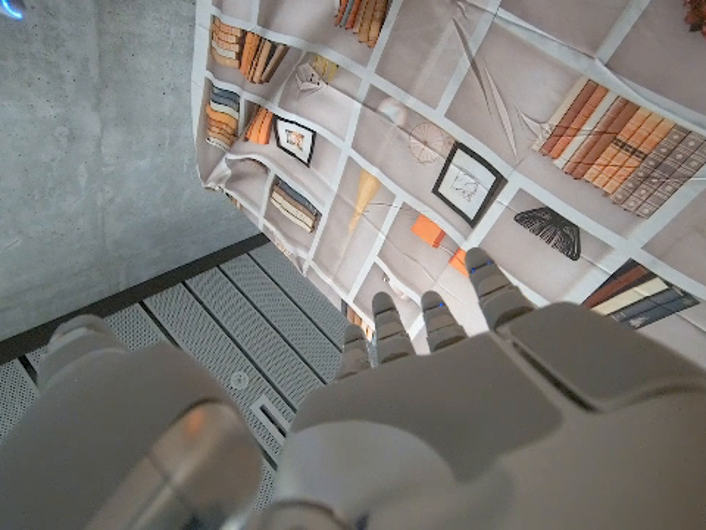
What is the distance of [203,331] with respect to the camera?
1.416 meters

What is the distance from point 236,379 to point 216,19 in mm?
1141

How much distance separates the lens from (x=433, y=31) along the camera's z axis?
55.7 centimetres

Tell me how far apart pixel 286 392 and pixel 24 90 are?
120.4 cm

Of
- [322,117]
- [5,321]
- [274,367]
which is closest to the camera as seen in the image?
[322,117]

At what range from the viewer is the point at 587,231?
0.525 m

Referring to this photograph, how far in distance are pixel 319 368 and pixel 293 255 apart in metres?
0.811

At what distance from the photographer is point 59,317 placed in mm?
1170

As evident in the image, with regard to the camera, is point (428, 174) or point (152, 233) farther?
point (152, 233)

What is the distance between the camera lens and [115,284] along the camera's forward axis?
4.245 ft

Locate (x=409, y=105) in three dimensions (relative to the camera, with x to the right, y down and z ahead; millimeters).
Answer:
(102, -267, 607)

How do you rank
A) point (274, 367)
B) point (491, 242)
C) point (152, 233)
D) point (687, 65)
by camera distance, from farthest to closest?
point (274, 367) > point (152, 233) > point (491, 242) > point (687, 65)

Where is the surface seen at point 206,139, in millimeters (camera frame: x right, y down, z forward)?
(-444, -348, 986)

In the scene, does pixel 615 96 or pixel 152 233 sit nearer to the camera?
pixel 615 96

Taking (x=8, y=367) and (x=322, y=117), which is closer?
(x=322, y=117)

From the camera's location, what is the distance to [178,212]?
4.401ft

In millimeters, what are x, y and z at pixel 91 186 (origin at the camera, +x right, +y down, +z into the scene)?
(-799, -220, 985)

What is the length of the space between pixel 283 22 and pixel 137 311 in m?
1.164

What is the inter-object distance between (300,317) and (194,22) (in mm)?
1204

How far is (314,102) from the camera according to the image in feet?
2.287

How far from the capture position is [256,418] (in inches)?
50.83

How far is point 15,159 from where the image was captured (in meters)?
0.791

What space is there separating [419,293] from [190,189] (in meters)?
1.051
